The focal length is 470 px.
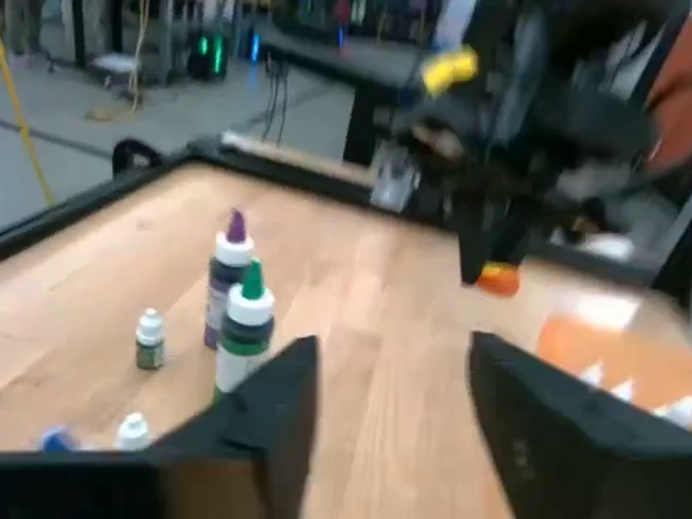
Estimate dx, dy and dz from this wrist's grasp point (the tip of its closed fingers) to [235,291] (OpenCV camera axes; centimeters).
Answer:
(-8.0, 0.0, 18.6)

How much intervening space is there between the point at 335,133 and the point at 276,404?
3668 mm

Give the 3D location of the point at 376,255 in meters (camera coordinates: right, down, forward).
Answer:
(0.038, -0.004, 0.578)

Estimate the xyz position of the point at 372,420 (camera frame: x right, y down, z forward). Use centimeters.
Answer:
(2.0, 12.2, 35.3)

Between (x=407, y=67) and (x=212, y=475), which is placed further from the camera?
(x=407, y=67)

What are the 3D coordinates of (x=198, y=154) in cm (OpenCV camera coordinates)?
(-22.5, -16.0, 71.3)

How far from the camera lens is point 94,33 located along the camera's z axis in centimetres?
368.4

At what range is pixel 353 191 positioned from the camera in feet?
2.334

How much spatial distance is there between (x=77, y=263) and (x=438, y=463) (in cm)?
36.8

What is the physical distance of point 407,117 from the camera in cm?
28.9

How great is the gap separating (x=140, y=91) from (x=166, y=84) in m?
0.463

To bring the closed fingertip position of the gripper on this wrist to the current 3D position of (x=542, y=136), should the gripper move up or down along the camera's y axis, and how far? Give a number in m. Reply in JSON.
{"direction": "up", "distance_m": 0.099}

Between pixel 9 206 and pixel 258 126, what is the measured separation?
192.4cm

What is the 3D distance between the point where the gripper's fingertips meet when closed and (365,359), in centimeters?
31.0

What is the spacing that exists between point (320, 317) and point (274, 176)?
0.323m

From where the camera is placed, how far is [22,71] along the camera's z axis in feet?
11.965

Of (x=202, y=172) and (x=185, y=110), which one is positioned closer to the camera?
(x=202, y=172)

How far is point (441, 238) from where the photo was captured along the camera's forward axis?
0.666m

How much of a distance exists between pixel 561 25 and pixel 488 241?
13.9cm

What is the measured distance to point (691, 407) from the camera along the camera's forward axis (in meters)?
0.381

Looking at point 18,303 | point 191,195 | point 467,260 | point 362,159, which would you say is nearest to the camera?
point 467,260

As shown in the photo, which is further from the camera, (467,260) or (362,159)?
(362,159)

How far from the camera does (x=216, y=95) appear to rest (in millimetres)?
4114

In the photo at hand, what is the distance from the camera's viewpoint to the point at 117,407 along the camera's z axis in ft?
1.033

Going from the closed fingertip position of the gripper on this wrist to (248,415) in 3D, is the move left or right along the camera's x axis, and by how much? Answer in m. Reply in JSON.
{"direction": "left", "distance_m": 0.024}

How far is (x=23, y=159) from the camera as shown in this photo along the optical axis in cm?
243.7

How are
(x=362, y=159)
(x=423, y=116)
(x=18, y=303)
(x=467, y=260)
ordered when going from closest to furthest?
(x=423, y=116)
(x=467, y=260)
(x=18, y=303)
(x=362, y=159)
